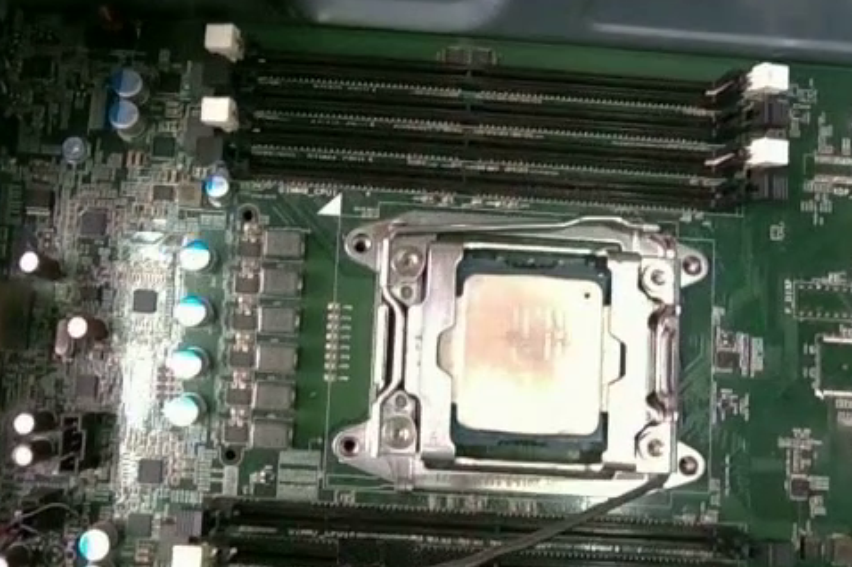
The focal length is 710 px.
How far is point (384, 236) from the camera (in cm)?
19.7
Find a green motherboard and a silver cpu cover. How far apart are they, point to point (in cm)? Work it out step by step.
Green motherboard: at (302, 450), depth ≈ 19.3 cm
Silver cpu cover: at (419, 341), depth ≈ 19.0 cm
Difference in the image plane ≈ 4.4 cm
Depth difference = 19.3 - 19.0 = 0.3 cm
Total distance = √(difference in the image plane² + depth difference²) = √(4.4² + 0.3²) = 4.4 cm
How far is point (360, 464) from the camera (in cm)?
19.2
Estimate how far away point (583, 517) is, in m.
0.191
